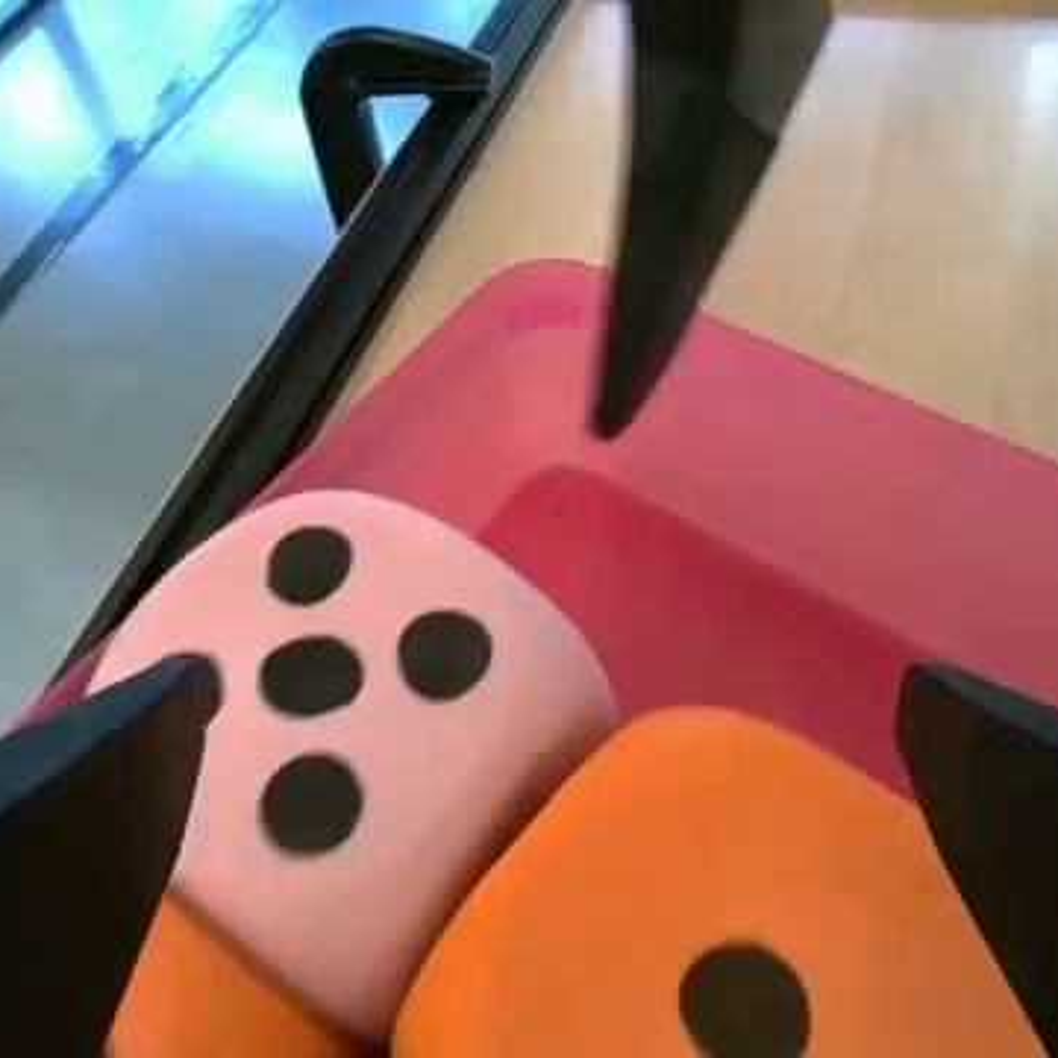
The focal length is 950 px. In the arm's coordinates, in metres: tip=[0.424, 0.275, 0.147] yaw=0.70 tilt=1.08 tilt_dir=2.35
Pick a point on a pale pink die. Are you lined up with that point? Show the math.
Pale pink die: pixel (336, 562)
Where the gripper would land if it went straight down: (565, 837)
Error right in the image: about -0.035 m
Error up in the image: about 0.049 m
Image right, in the arm's axes = (cos(yaw), sin(yaw)) = (cos(0.70), sin(0.70)) = (0.765, 0.644)
Image up, in the arm's axes = (-sin(yaw), cos(yaw)) = (-0.644, 0.765)
Move = error right * image right + error up * image up = -0.035 * (0.765, 0.644) + 0.049 * (-0.644, 0.765) = (-0.058, 0.015) m
Goal = tip + move = (0.424, 0.275) + (-0.058, 0.015) = (0.366, 0.290) m
Length of the move = sqrt((-0.058)^2 + 0.015^2) = 0.060 m
Lined up (within 0.02 m)? 0.060 >= 0.02, so no
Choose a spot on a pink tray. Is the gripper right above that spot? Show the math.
Pink tray: pixel (806, 539)
Where the gripper would land if it went straight down: (565, 837)
Error right in the image: about 0.070 m
Error up in the image: about 0.119 m
Image right, in the arm's axes = (cos(yaw), sin(yaw)) = (cos(0.70), sin(0.70)) = (0.765, 0.644)
Image up, in the arm's axes = (-sin(yaw), cos(yaw)) = (-0.644, 0.765)
Move = error right * image right + error up * image up = 0.070 * (0.765, 0.644) + 0.119 * (-0.644, 0.765) = (-0.023, 0.136) m
Goal = tip + move = (0.424, 0.275) + (-0.023, 0.136) = (0.401, 0.411) m
Length of the move = sqrt((-0.023)^2 + 0.136^2) = 0.138 m
Lined up (within 0.02 m)? 0.138 >= 0.02, so no
